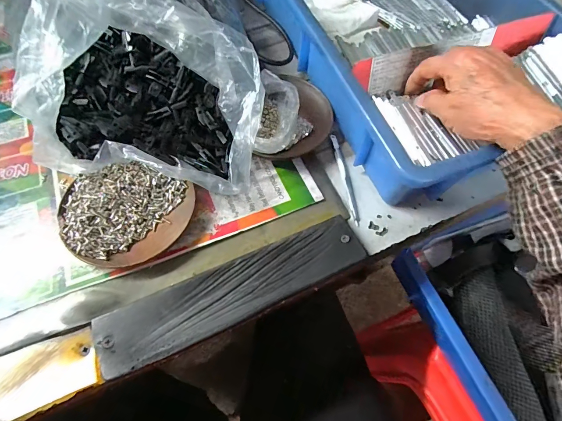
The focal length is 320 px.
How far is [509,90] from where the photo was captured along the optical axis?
0.774 ft

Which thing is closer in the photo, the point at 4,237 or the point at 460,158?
the point at 460,158

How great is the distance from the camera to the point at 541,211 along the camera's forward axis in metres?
0.22

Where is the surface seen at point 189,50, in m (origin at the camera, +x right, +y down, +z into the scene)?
(-0.083, -0.145, 0.295)

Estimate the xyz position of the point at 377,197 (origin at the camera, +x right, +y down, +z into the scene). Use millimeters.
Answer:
(97, -13, 324)

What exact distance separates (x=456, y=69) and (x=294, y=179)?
166 mm

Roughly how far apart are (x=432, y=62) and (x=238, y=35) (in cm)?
17.4

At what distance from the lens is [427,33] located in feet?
1.40

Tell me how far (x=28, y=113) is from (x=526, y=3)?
1.745 ft

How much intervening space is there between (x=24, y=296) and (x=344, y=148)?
321 mm

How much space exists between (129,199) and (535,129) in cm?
31.9

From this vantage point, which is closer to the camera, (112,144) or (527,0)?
(112,144)

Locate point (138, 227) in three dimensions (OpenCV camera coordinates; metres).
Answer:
(-0.126, 0.015, 0.285)

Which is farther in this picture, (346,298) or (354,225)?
(346,298)

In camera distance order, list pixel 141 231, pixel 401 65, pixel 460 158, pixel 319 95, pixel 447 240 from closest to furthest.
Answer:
pixel 460 158 < pixel 141 231 < pixel 401 65 < pixel 319 95 < pixel 447 240

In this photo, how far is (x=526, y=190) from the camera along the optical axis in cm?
22.7

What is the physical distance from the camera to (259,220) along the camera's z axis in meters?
0.30

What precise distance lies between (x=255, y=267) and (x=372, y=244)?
0.11 metres

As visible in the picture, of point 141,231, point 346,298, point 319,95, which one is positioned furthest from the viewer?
point 346,298

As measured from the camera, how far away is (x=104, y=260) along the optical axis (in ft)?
0.88

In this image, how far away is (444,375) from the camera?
38.0 cm

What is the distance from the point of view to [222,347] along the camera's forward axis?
833 mm

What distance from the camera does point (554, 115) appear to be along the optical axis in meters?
0.22
